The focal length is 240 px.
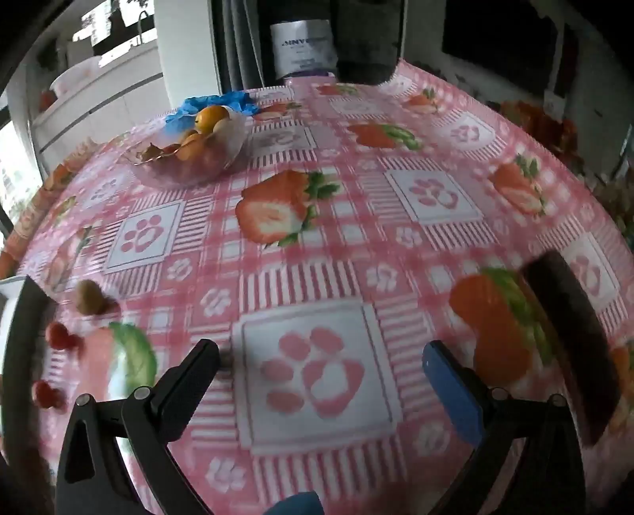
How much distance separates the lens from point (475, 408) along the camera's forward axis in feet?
0.180

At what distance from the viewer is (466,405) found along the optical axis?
60mm

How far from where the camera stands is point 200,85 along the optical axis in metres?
0.846

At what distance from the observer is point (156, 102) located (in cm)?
88.7

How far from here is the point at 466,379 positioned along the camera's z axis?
0.069 m
